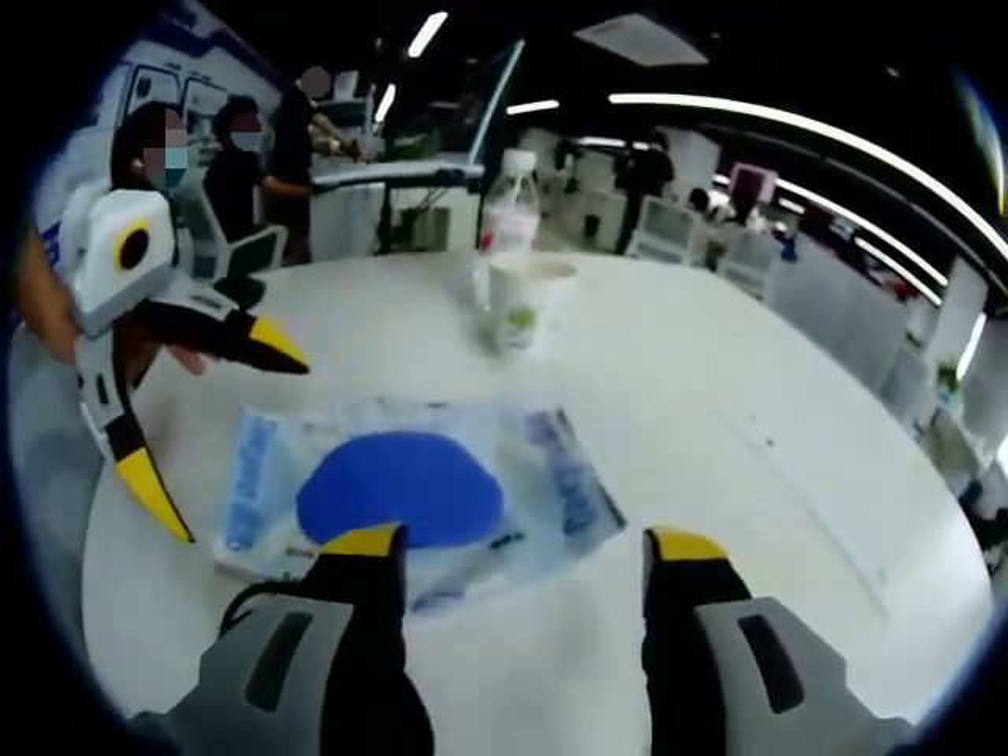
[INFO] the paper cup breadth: 2 inches
